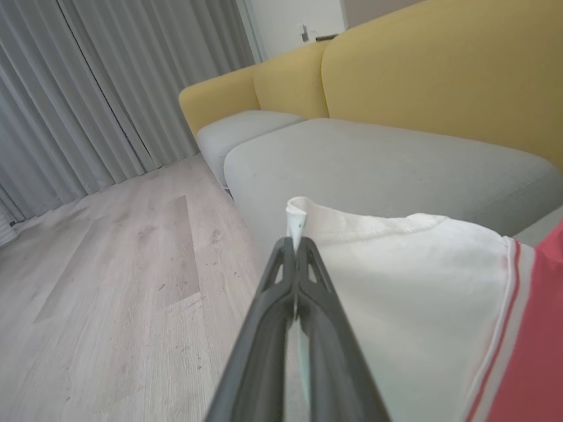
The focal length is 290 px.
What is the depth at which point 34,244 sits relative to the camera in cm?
211.9

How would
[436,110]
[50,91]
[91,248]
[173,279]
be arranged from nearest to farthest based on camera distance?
[436,110] < [173,279] < [91,248] < [50,91]

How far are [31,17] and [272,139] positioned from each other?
284.0 cm

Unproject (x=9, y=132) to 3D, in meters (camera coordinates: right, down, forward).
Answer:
(-2.546, -0.740, 2.695)

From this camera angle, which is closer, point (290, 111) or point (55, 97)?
point (290, 111)

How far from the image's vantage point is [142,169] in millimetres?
3179

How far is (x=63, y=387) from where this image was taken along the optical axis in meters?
0.822

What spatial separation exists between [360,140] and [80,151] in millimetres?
3080

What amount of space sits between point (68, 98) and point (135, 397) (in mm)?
3025

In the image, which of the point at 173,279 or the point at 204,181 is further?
the point at 204,181

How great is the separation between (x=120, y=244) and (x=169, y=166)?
65.97 inches

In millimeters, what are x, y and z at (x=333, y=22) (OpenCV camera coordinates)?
(292, -1063, 1624)

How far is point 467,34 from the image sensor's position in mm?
660

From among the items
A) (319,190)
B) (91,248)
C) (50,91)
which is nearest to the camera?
(319,190)

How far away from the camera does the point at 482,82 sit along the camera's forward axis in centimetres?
66.2

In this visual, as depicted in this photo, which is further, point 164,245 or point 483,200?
point 164,245

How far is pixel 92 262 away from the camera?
155.0 cm

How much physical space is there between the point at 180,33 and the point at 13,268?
2497 millimetres

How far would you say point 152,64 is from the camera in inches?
114.61

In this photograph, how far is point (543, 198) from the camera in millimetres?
479

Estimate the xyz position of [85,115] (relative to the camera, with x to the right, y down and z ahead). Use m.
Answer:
(-1.913, -0.934, 2.864)

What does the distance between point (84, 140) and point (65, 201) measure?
2.222ft

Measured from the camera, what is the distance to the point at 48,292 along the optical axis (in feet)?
4.562
